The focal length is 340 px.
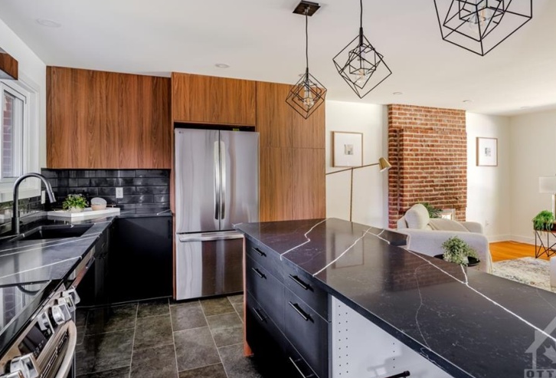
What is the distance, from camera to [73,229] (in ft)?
9.12

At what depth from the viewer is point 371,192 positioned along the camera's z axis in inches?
216

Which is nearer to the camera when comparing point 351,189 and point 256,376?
point 256,376

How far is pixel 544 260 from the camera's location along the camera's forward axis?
5084mm

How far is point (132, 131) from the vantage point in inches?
146

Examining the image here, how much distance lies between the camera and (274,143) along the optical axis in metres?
3.98

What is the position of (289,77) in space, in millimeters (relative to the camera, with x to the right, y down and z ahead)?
(126, -1264, 3762)

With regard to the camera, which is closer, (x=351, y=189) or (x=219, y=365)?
(x=219, y=365)

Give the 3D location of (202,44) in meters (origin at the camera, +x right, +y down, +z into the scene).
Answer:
(-0.64, -1.24, 2.85)

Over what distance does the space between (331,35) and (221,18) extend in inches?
34.5

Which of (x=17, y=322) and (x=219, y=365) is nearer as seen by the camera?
(x=17, y=322)

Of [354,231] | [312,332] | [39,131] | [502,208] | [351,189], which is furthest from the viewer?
[502,208]

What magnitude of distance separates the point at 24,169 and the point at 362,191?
4339 mm

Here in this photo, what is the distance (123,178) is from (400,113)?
416 cm

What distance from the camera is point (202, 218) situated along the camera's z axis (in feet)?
11.6

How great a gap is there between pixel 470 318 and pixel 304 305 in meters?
0.70

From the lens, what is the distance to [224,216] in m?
3.61

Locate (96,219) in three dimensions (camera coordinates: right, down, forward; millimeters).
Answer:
(-1702, 284, 3184)

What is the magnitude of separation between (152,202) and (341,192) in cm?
278

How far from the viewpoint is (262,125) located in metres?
3.92

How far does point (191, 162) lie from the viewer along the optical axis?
11.4ft

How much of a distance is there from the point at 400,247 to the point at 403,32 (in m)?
1.76

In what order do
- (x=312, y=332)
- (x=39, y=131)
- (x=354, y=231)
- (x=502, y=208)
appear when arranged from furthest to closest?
(x=502, y=208)
(x=39, y=131)
(x=354, y=231)
(x=312, y=332)
